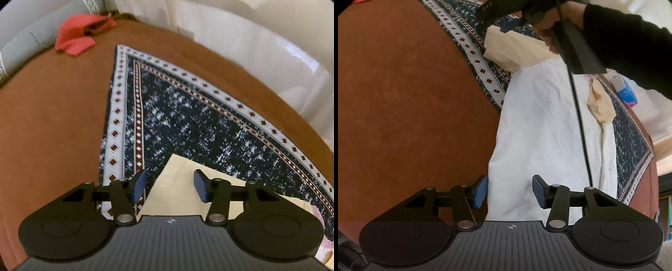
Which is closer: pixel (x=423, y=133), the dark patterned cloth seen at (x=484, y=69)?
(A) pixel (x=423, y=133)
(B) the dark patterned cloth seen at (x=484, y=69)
(A)
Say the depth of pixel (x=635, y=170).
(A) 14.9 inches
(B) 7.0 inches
(A)
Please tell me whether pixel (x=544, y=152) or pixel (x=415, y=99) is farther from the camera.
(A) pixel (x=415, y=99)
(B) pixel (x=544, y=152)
(B)
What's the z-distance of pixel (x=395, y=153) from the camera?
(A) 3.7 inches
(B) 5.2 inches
(B)
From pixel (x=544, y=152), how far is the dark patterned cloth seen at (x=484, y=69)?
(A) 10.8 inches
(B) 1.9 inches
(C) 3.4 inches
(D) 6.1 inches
(D)
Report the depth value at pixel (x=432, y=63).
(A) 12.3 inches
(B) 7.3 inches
(B)
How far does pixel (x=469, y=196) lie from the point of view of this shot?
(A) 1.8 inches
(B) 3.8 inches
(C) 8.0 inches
(B)
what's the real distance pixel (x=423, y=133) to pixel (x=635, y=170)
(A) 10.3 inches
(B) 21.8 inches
(B)
